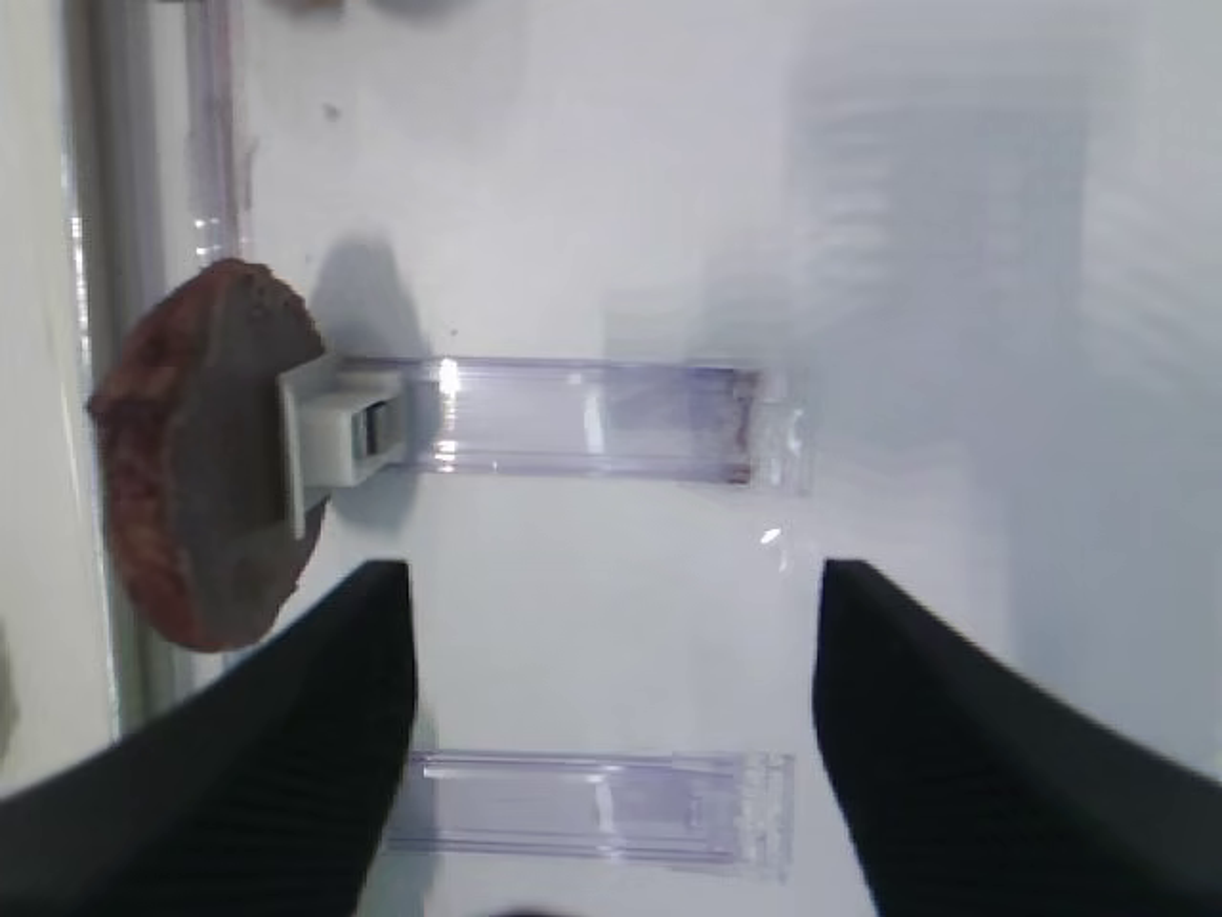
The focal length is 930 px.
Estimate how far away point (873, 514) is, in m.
0.273
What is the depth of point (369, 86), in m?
0.256
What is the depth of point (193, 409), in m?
0.192
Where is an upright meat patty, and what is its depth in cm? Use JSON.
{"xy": [199, 459], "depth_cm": 19.4}
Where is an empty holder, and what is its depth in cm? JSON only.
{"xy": [592, 810], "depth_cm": 30.2}
